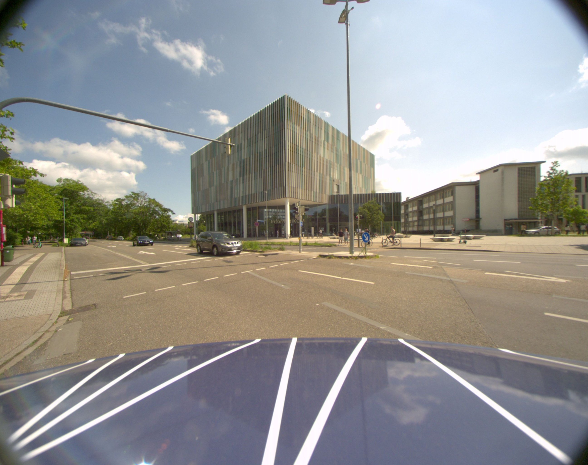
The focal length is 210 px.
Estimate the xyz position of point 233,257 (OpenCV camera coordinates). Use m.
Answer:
(-4.12, 1.49, 13.85)

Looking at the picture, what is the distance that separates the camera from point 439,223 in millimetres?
51812

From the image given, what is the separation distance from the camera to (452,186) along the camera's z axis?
45775 millimetres

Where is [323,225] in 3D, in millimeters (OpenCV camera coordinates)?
(7042, -2268, 50955)

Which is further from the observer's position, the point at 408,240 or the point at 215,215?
the point at 215,215

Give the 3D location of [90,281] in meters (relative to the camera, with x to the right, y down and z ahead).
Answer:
(-7.83, 1.79, 7.91)

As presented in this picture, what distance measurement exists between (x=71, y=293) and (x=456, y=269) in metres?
13.3

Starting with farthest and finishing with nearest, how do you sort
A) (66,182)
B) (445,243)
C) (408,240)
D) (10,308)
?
1. (66,182)
2. (408,240)
3. (445,243)
4. (10,308)

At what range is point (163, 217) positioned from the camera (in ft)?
238

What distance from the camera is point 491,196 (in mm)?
40140

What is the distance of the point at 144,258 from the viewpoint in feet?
48.5

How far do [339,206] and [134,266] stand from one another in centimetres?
4447

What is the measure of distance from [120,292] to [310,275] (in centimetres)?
605

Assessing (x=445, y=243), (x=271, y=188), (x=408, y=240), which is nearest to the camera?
(x=445, y=243)

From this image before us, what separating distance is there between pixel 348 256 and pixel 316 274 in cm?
425

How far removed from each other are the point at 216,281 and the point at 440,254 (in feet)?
46.4

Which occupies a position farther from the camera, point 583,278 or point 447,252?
point 447,252

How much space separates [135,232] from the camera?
7247 cm

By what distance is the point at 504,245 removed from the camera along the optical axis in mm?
18042

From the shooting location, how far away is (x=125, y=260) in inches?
553

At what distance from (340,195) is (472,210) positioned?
92.4ft

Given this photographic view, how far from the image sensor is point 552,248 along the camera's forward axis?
15006 mm

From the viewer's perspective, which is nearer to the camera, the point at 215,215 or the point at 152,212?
the point at 215,215
